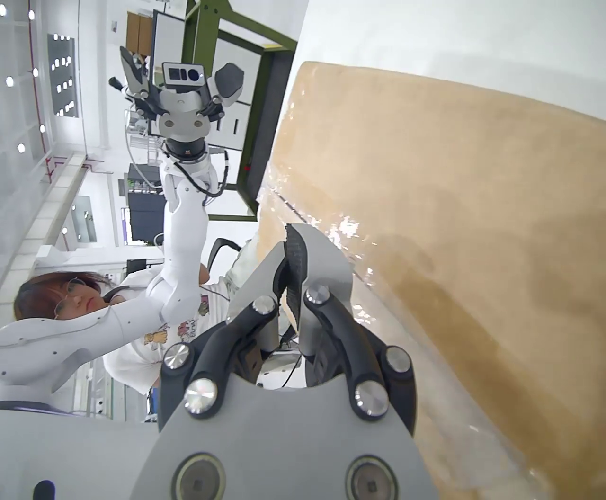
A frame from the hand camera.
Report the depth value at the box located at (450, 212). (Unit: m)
0.11 meters
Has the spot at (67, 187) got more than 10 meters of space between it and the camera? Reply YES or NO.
NO
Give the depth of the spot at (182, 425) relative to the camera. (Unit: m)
0.05 meters
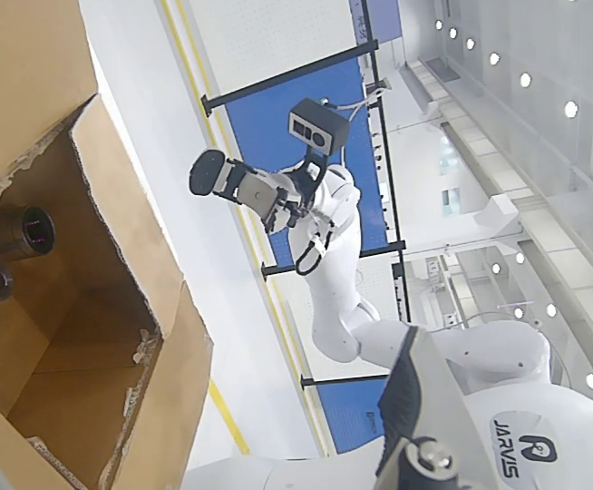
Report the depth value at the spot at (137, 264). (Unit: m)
0.40 meters
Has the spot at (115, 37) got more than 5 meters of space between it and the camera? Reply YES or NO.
NO
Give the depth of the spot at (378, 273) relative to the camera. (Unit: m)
3.64 meters
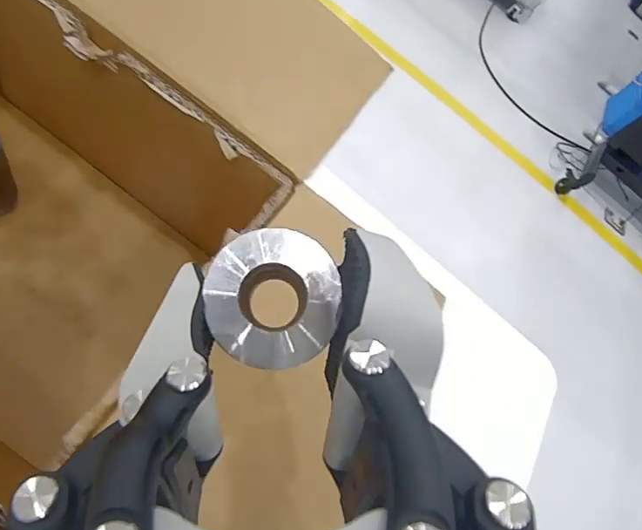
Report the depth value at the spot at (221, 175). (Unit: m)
0.29 meters
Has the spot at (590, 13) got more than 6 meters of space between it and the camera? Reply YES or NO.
NO
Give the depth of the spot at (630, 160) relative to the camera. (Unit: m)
1.90 meters
